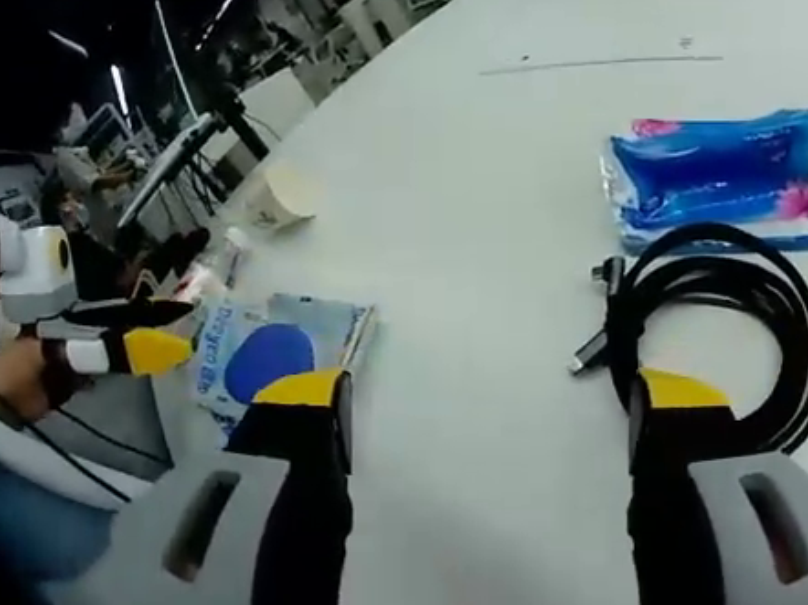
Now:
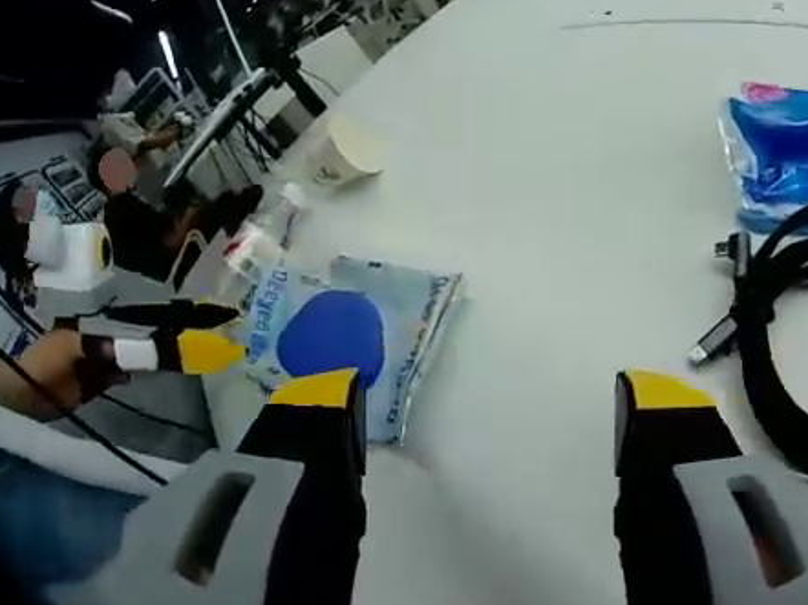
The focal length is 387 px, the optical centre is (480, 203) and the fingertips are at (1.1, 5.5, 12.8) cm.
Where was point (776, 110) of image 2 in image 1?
[656, 144]
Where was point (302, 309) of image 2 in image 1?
[245, 342]
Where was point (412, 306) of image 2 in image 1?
[337, 334]
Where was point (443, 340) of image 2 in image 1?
[362, 362]
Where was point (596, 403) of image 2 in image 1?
[503, 412]
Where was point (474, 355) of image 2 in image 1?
[389, 374]
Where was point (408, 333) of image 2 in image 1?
[333, 358]
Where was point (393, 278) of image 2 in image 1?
[322, 311]
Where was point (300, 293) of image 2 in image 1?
[243, 327]
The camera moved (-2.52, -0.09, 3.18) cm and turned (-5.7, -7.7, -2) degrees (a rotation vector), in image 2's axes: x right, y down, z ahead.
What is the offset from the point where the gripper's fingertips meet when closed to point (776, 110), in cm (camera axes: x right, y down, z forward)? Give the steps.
Same point in image 1: (656, 144)
Lens distortion: too large to triangulate
Estimated depth ≈ 15.4 cm
Right of the camera ≈ 15.4 cm
Down from the camera ≈ -4.9 cm
From the fingertips = (right, down, depth) - fingertips = (15.4, -4.9, 15.4) - (1.1, 5.5, 12.8) = (14.3, -10.4, 2.6) cm
Would the fingertips close on that exact spot? no
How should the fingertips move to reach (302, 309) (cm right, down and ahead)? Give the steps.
Same point in image 1: (245, 342)
Lens distortion: too large to triangulate
Estimated depth ≈ 27.3 cm
Right of the camera ≈ -14.0 cm
Down from the camera ≈ 8.4 cm
From the fingertips = (right, down, depth) - fingertips = (-14.0, 8.4, 27.3) - (1.1, 5.5, 12.8) = (-15.1, 2.9, 14.5) cm
Would the fingertips close on that exact spot? no
